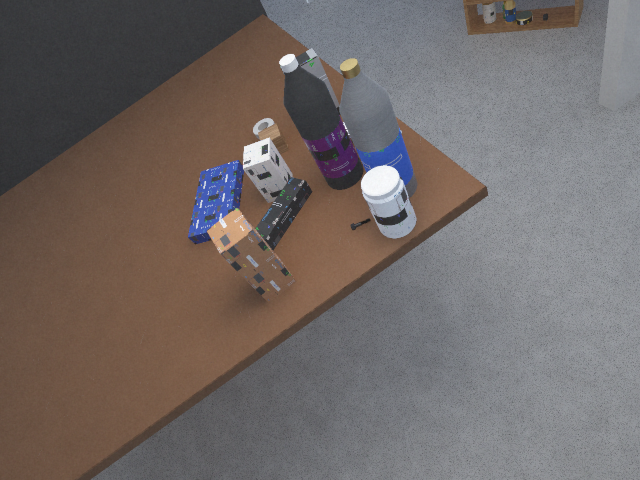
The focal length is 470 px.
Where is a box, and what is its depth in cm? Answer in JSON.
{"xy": [283, 211], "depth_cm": 101.0}
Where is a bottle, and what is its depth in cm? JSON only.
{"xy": [373, 124], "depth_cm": 79.3}
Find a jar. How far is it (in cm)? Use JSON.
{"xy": [388, 201], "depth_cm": 81.6}
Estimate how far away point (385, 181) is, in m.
0.818
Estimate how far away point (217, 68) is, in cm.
157.1
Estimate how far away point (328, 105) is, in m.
0.882
